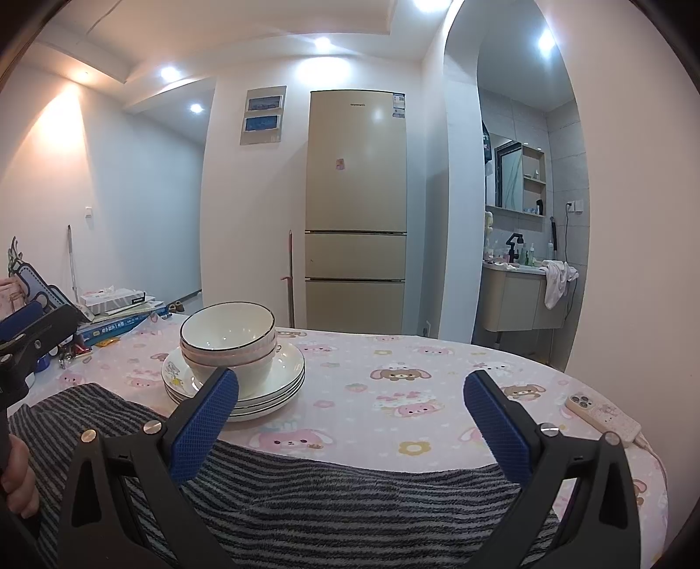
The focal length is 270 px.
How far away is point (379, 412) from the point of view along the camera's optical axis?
1.063 feet

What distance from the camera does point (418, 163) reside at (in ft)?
5.785

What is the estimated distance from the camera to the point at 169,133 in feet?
7.970

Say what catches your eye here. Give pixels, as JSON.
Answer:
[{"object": "pink case", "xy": [605, 417]}]

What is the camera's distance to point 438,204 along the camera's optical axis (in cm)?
156.2

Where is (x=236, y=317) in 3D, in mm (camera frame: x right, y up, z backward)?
(-149, -35, -333)

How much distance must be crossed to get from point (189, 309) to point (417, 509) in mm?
3688

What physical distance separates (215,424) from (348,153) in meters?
1.405

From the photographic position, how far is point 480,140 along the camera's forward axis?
1286mm

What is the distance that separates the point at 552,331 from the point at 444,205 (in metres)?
1.506

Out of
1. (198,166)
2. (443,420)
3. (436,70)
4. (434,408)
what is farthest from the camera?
(198,166)

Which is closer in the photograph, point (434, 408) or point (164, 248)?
point (434, 408)

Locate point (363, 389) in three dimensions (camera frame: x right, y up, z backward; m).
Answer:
(0.023, -0.145, -0.382)

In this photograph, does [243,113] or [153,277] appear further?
[153,277]

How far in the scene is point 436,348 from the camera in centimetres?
53.6

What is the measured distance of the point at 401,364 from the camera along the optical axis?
0.465m

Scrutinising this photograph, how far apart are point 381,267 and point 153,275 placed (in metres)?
2.800

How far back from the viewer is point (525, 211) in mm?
1774
